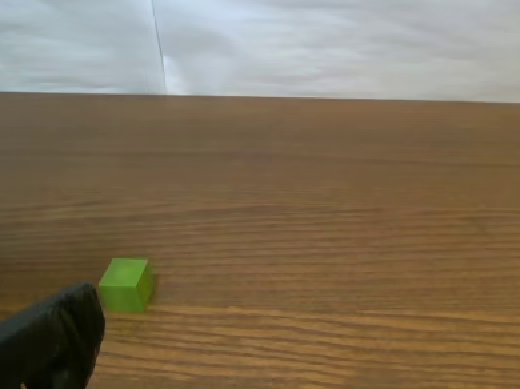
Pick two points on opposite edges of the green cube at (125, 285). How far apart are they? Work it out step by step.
Actual span ≈ 3.8 cm
Edges: (125, 259), (125, 312)
Apparent span = 312 − 259 = 53 px
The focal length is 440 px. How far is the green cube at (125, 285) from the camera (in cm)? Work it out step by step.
Depth = focal length × actual span ÷ apparent span = 440 × 3.8 ÷ 53 = 31.5 cm
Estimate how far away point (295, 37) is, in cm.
59.9
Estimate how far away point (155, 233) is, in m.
0.385
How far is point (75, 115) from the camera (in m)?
0.586
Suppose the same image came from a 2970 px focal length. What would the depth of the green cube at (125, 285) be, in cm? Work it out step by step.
Depth = focal length × actual span ÷ apparent span = 2970 × 3.8 ÷ 53 = 212.9 cm
